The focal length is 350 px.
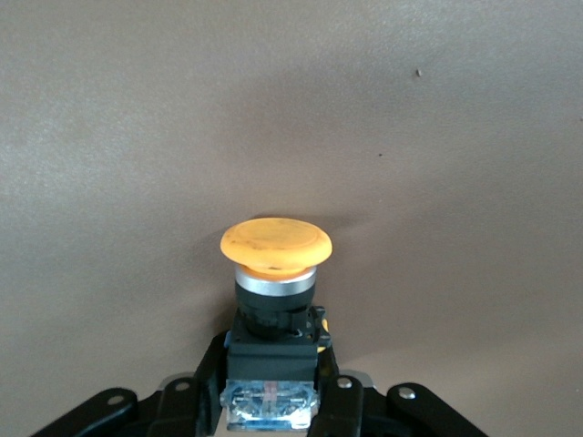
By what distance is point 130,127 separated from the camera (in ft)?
0.42

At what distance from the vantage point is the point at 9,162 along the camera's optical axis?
0.416 feet

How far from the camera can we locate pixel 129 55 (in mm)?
122

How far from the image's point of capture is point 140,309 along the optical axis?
0.15m

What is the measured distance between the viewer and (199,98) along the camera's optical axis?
0.420 feet

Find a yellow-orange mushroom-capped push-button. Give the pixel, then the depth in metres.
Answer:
(274, 264), 0.115 metres

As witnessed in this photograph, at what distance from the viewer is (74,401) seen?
153 millimetres

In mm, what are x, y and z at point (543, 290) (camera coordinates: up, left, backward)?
(-32, -116, -163)

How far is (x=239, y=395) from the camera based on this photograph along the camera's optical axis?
12.7 centimetres

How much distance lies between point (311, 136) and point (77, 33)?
87mm

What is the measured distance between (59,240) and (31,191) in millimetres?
21

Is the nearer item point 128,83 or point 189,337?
point 128,83

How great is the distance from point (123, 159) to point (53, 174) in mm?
26

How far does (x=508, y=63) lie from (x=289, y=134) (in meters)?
0.09

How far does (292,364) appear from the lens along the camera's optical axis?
0.12 metres

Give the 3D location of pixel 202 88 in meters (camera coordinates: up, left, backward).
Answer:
(0.048, 0.033, -0.127)
